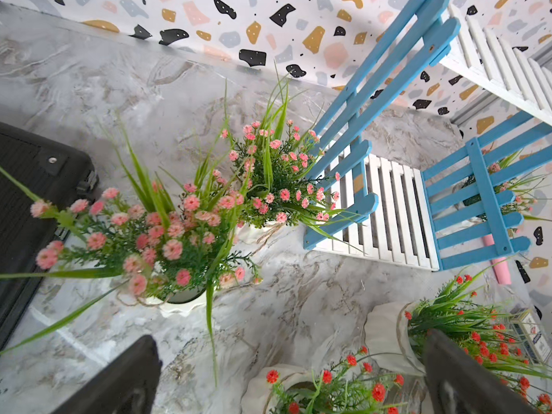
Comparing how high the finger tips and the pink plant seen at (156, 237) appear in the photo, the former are lower.
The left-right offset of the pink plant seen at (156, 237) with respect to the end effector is 3.6 in left.
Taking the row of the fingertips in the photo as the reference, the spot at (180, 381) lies below it.
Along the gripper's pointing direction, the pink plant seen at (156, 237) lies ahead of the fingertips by 3.4 in.
